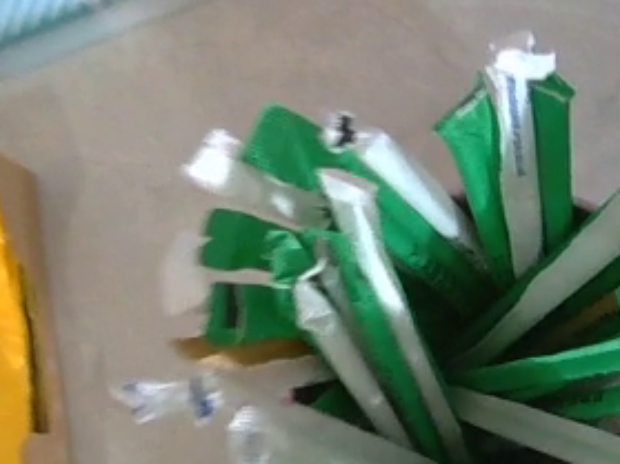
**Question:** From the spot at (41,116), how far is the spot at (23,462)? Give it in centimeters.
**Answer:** 19.2cm.

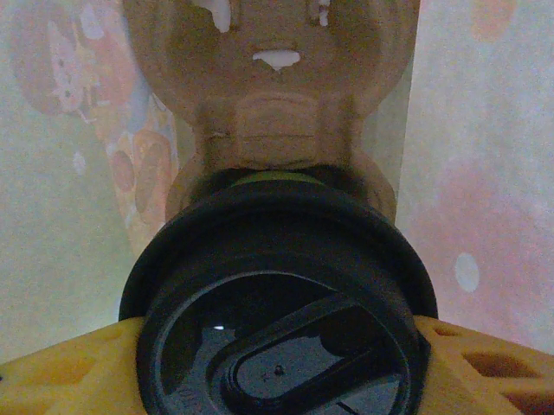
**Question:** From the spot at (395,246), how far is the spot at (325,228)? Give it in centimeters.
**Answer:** 1.9cm.

